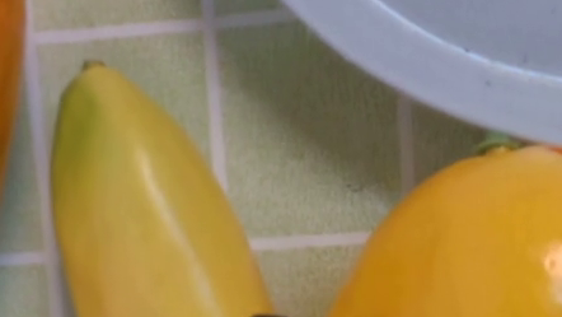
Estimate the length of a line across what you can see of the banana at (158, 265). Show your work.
Actual span: about 3.8 cm
Endpoints: (70, 289), (247, 241)
Span in the image = sqrt((247 - 70)^2 + (289 - 241)^2) = 183 px
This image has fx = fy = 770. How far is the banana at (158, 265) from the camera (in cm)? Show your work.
Depth = focal length * actual span / span in the image = 770 * 3.8 / 183 = 16.0 cm
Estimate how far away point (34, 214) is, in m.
0.183
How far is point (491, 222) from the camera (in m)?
0.119
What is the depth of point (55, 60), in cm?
18.3
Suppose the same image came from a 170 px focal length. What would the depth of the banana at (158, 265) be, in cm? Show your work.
Depth = focal length * actual span / span in the image = 170 * 3.8 / 183 = 3.5 cm
